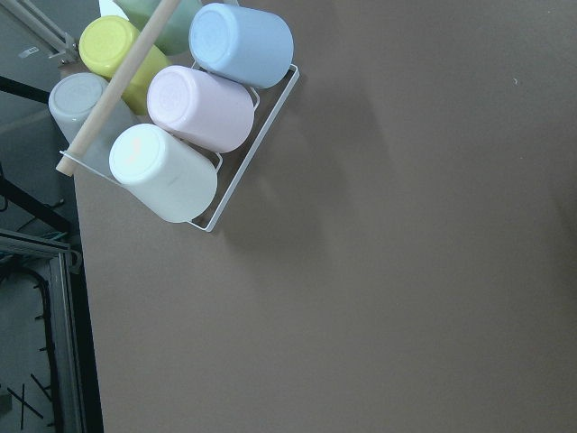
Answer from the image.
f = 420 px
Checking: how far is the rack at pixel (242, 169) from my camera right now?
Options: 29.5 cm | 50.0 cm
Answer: 50.0 cm
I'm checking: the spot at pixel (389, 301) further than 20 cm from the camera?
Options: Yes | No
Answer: Yes
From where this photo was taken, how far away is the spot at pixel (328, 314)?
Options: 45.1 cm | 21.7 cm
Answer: 45.1 cm
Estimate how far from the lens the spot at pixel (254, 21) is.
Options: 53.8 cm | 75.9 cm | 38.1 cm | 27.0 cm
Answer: 38.1 cm
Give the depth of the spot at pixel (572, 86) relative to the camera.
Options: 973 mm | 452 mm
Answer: 452 mm
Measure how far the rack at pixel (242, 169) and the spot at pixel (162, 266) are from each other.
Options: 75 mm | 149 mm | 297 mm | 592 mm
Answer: 149 mm
